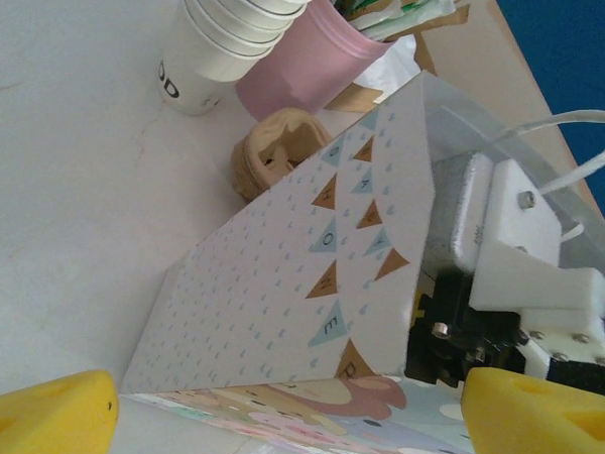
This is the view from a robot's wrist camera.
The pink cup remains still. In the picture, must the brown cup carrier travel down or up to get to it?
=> up
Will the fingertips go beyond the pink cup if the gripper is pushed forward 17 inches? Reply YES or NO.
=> YES
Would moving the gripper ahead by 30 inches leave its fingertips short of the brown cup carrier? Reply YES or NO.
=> NO
